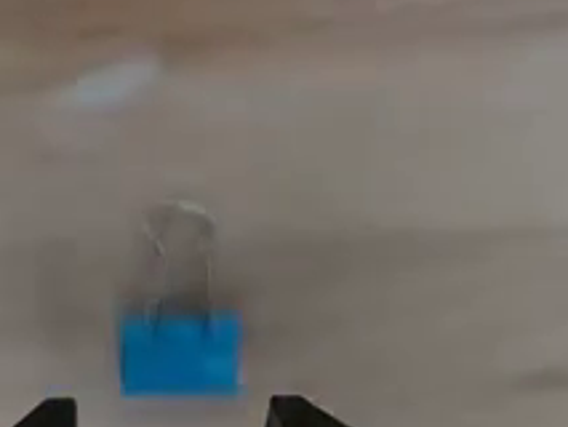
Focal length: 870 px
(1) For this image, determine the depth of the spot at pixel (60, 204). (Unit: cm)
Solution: 10.6
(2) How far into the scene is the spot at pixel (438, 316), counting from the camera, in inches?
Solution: 4.9
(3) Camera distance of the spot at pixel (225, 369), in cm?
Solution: 11.6
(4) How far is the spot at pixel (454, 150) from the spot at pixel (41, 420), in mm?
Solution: 61
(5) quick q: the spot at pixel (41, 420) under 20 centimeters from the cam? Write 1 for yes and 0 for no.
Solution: 1
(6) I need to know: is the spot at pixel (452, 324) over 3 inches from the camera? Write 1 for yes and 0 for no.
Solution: 1
